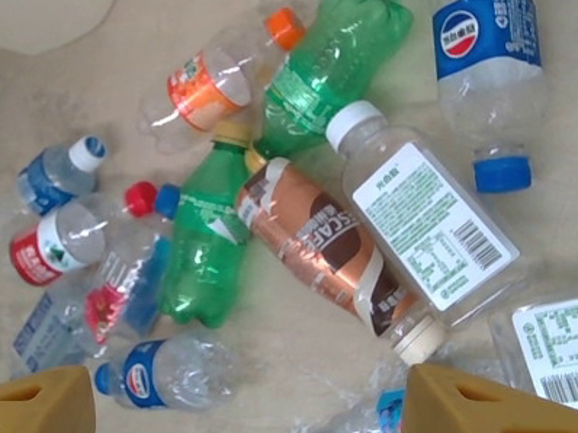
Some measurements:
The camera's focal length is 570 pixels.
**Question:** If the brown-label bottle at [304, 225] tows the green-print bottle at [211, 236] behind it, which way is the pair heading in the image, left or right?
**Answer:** Right

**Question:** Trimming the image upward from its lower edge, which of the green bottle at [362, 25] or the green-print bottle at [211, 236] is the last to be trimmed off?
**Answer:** The green bottle

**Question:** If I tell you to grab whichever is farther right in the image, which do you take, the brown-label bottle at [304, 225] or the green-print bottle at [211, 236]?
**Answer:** The brown-label bottle

